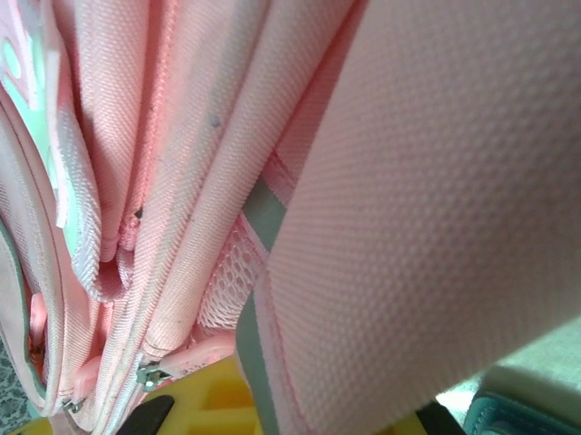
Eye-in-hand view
Is the spot at (x=448, y=125) farther from the camera than the spot at (x=205, y=192), or is it the other way around?
spot at (x=205, y=192)
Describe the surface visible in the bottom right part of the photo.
a pale, light-coloured surface
What's the distance to the spot at (x=509, y=97) from the camera position, in m? Leave out the unit.
0.043
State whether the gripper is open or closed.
The gripper looks open, with its dark tips apart.
Find the distance between the spot at (x=129, y=98) and the camera. Measure in m. Leave out the unit.
0.086
Tell me: the spot at (x=185, y=294) or the spot located at (x=399, y=227), which is nearer the camera?
spot located at (x=399, y=227)
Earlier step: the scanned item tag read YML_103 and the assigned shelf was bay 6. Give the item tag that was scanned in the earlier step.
YML_103
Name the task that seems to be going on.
handling a pink backpack
